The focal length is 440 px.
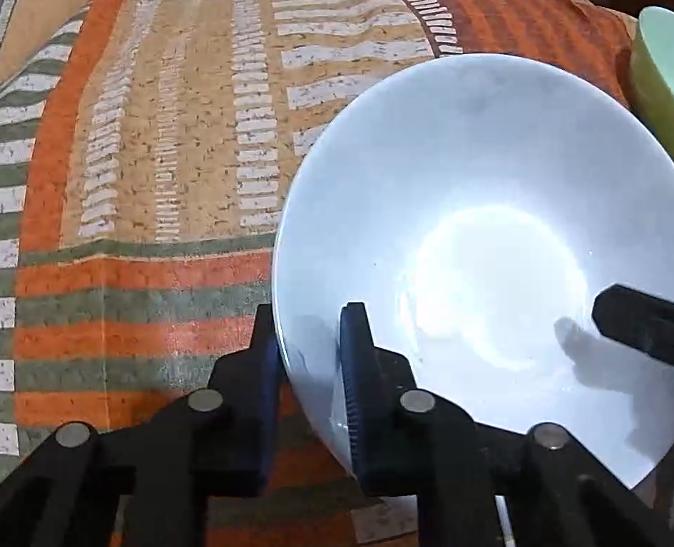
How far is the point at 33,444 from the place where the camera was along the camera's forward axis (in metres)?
0.120

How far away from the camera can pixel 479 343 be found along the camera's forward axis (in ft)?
0.493

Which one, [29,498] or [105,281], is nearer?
[29,498]

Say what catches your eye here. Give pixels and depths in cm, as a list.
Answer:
- white bowl (493, 244): 15.8 cm

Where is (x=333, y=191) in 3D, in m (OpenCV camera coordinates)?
(-0.001, -0.024, 0.128)

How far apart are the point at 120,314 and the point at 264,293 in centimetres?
5.2

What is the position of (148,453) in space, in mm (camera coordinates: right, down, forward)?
(-31, 32, 65)

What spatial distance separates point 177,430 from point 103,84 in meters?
0.175

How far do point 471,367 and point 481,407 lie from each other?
0.015 meters

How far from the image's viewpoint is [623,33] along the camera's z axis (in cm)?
23.1

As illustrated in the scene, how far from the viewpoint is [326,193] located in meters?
0.126

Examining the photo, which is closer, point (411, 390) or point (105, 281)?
point (411, 390)

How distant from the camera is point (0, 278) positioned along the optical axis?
0.445ft

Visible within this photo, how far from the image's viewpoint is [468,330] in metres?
0.151

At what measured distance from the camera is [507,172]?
0.509 feet

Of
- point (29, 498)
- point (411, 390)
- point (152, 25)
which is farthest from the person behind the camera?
point (152, 25)

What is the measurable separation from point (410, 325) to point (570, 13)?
0.235 m

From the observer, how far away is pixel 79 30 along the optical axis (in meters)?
0.191
